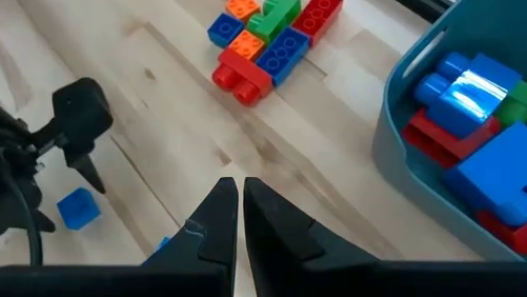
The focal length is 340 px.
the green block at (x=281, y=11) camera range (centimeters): 38
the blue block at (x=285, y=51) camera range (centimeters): 38
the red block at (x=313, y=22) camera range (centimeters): 39
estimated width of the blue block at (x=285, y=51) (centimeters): 4
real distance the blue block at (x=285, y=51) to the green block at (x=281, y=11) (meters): 0.05
